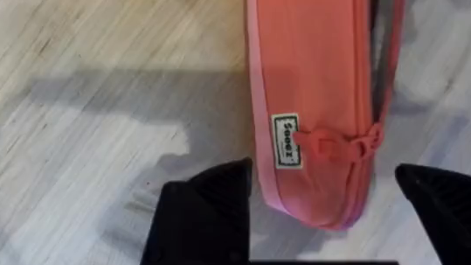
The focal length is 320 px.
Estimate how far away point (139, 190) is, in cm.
22.7
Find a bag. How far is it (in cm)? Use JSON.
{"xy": [318, 128], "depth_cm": 18.0}
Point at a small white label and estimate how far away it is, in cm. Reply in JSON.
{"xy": [285, 121], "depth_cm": 20.5}
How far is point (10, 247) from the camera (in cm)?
20.8
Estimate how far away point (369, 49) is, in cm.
16.1
